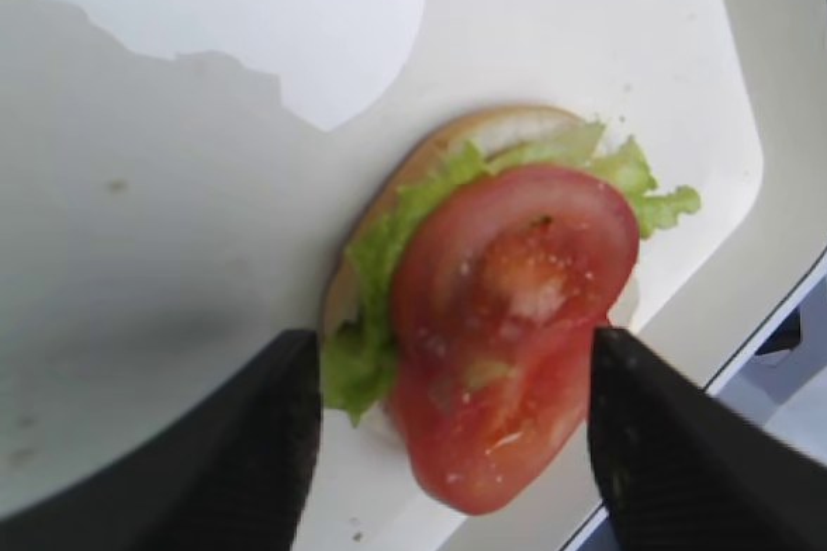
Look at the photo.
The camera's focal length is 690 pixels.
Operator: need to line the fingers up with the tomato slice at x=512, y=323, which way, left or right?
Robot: right
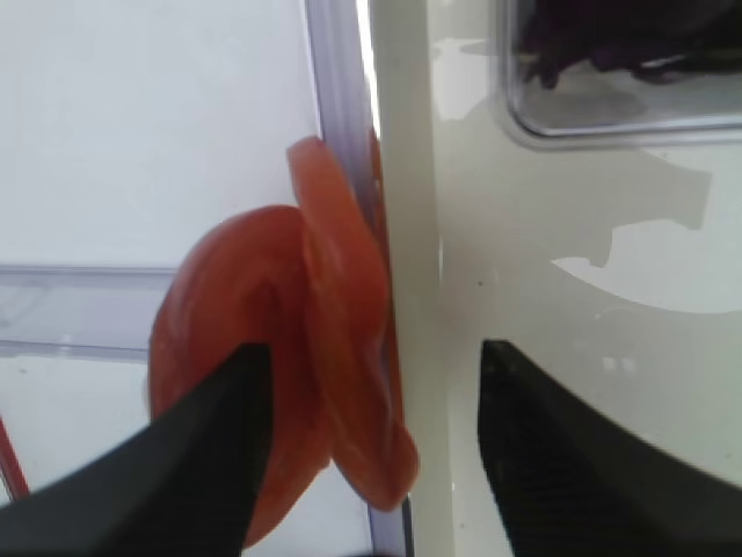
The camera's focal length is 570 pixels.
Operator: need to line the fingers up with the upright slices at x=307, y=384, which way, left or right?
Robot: left
